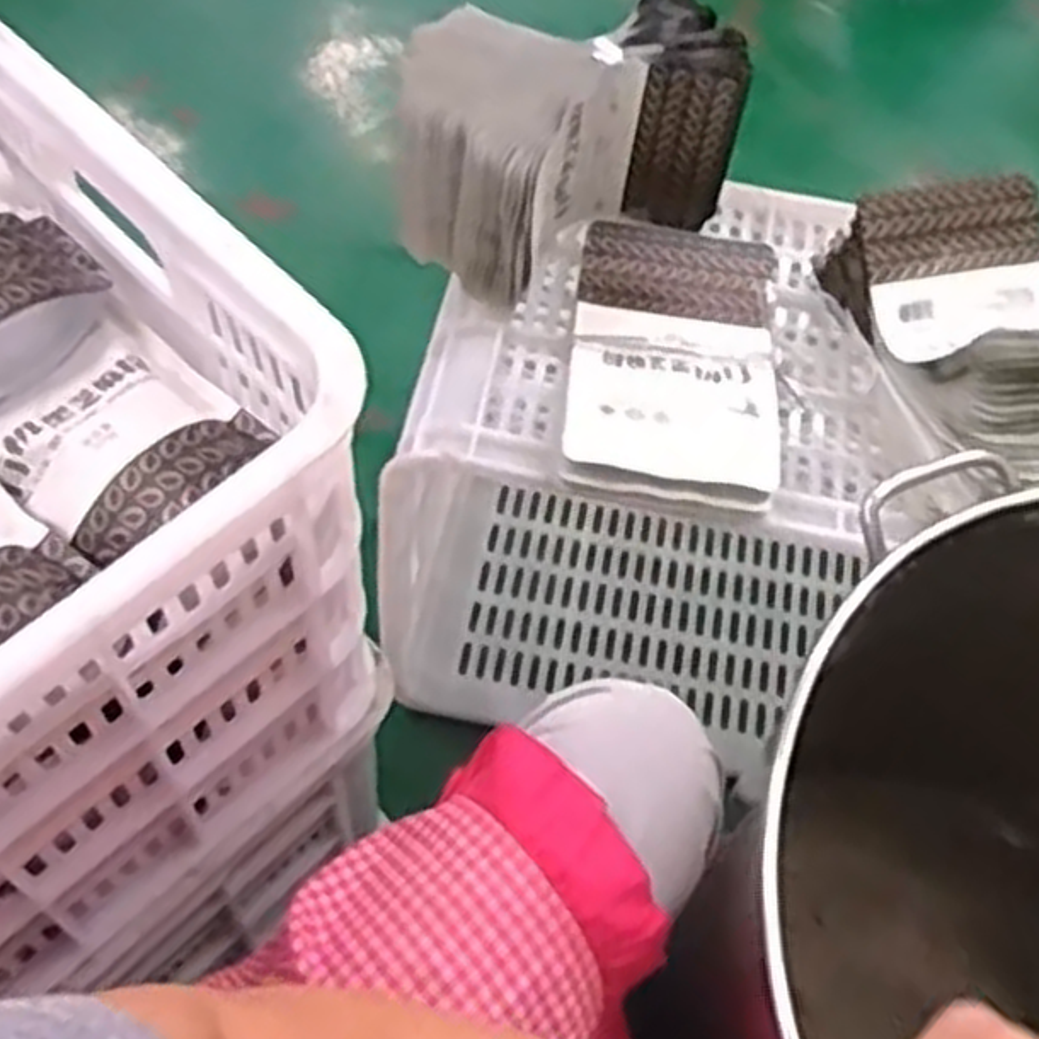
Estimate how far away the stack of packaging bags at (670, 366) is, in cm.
82.4
